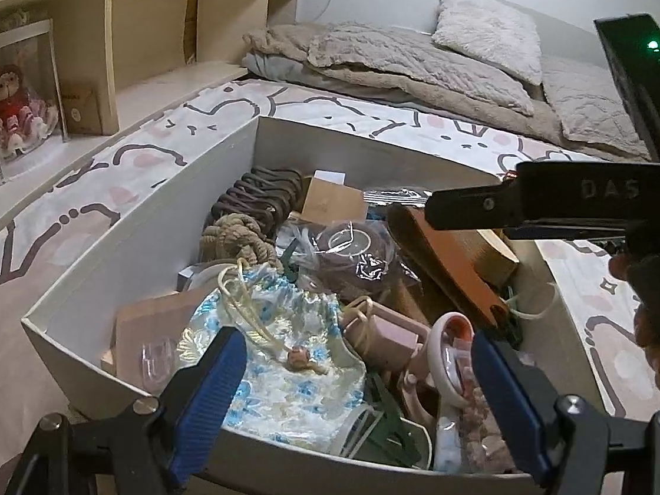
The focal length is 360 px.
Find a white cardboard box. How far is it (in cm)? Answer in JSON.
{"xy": [135, 261], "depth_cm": 18.7}
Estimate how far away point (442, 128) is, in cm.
82.4
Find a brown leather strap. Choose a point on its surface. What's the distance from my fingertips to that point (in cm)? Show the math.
Where the fingertips would meet: at (355, 332), depth ≈ 13.1 cm
Brown leather strap: at (436, 251), depth ≈ 22.2 cm
Forward = object depth - fingertip depth = 22.2 - 13.1 = 9.1 cm
Right of the fingertips ≈ 5.0 cm
Down from the fingertips ≈ -2.6 cm
Total distance = √(forward² + right² + down²) = √(9.1² + 5.0² + (-2.6)²) = 10.7 cm
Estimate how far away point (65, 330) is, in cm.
12.6
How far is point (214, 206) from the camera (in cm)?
28.6
